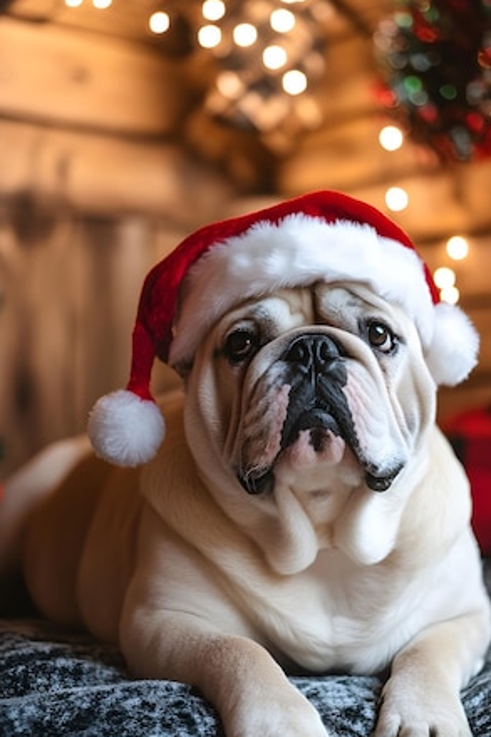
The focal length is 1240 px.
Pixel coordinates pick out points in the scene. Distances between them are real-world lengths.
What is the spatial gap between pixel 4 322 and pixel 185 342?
1.48 meters

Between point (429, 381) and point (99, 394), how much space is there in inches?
67.8

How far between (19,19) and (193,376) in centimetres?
170

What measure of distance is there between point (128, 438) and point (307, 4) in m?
1.68

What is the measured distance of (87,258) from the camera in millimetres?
3199

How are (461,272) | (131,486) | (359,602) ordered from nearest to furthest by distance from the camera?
(359,602) → (131,486) → (461,272)

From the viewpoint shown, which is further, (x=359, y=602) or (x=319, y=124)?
(x=319, y=124)

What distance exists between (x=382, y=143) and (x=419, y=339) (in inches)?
59.5

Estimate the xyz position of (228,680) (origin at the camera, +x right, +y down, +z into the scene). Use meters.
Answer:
(-0.02, 0.35, 1.39)

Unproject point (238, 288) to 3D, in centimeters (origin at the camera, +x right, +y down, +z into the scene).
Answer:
(-1, -10, 160)

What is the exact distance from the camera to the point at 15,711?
1.38 m

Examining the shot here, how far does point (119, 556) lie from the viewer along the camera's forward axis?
185 centimetres

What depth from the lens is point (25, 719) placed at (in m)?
1.37

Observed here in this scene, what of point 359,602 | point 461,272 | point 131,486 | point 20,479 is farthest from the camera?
point 461,272

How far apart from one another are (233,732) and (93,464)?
920 mm

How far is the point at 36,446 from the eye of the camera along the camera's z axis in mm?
3117

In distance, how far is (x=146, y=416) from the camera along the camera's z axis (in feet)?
5.46

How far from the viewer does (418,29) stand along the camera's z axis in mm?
2691

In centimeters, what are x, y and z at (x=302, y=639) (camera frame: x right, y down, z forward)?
(7, 35, 160)

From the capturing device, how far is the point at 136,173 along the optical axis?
3.31m

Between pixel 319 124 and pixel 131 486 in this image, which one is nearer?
pixel 131 486

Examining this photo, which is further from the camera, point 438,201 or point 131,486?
point 438,201

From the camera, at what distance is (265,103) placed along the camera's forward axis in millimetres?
3111
